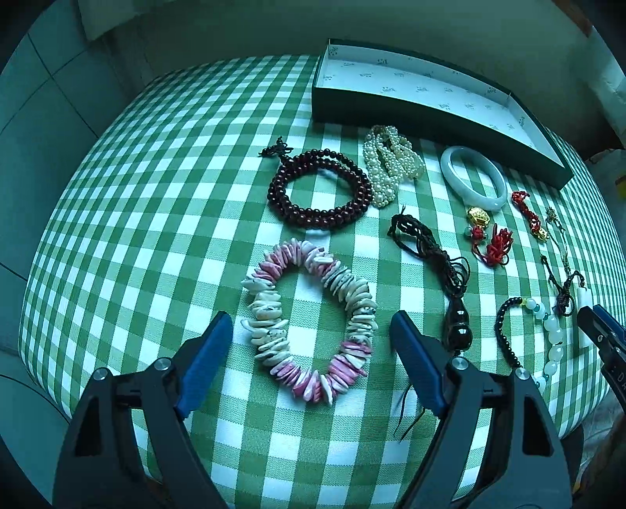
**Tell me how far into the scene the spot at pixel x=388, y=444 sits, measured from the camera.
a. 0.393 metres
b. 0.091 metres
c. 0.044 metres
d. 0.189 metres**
b

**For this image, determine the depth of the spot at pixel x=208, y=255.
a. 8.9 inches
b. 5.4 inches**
b

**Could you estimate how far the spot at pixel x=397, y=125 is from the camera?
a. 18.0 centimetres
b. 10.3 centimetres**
a

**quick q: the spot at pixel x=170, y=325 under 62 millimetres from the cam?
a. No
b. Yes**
a

